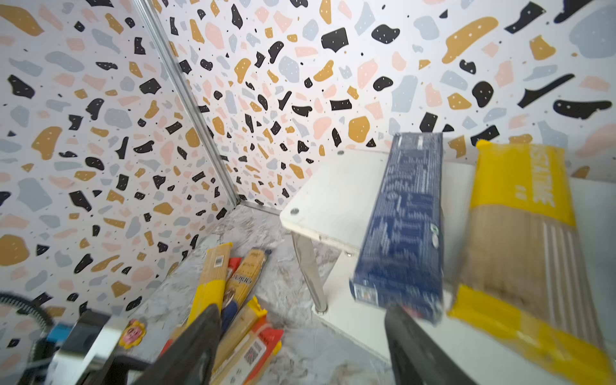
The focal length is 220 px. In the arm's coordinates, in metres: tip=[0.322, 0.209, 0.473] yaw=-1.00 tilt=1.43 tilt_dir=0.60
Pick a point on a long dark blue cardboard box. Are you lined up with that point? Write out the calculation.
Long dark blue cardboard box: at (405, 226)
Where the gripper would land if lowered straight down: below the picture
Gap right in the picture ≈ 0.088 m
Gap up in the picture ≈ 0.102 m
Picture right, in the arm's axes = (cos(yaw), sin(yaw)) = (cos(-1.00), sin(-1.00)) = (0.540, -0.841)
Picture up, in the arm's axes = (-sin(yaw), cos(yaw)) = (0.841, 0.540)
Move = gap right × picture right + gap up × picture up = 0.088 × (0.540, -0.841) + 0.102 × (0.841, 0.540) = (0.133, -0.019) m
Goal = tip + move = (0.322, 0.209) + (0.133, -0.019) = (0.455, 0.190) m
Length of the move = √(0.133² + (-0.019)²) = 0.134 m
Lined up (within 0.02 m)? 0.134 ≥ 0.02, so no
